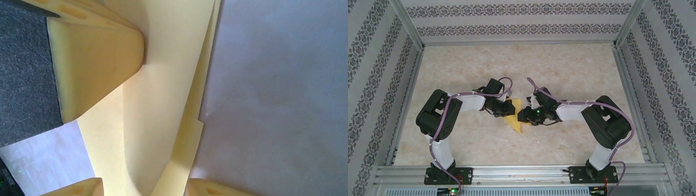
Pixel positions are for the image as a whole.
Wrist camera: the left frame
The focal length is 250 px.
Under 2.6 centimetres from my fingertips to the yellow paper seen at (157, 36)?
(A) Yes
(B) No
B
